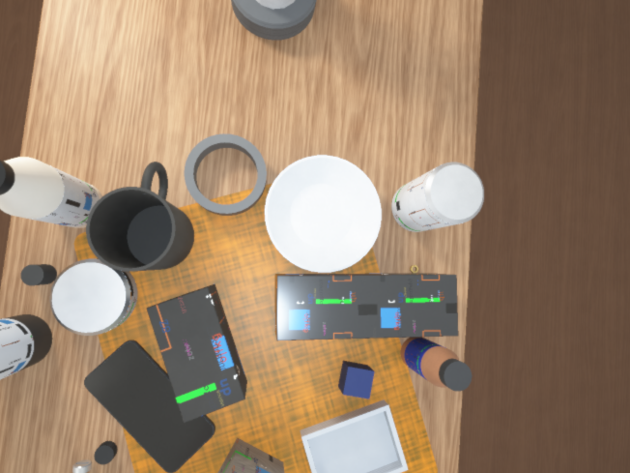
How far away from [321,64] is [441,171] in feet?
0.77

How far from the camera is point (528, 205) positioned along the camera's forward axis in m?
1.28

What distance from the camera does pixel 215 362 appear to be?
440 mm

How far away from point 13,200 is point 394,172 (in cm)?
41.9

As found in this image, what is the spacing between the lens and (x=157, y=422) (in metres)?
0.49

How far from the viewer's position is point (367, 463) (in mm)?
520

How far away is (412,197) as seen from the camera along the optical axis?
0.47 metres

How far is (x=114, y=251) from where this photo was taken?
44.0 cm

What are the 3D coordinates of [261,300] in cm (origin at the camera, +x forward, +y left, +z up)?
(52.0, 6.7, -8.0)

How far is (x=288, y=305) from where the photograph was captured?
0.45 metres

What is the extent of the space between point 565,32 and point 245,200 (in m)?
1.37

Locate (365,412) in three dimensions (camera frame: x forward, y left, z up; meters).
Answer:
(0.509, -0.062, -0.215)

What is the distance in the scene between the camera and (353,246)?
52.5 centimetres

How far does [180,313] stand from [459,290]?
355 mm

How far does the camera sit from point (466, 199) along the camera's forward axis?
1.426ft

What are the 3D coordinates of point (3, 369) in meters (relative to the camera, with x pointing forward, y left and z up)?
(0.400, 0.298, -0.126)
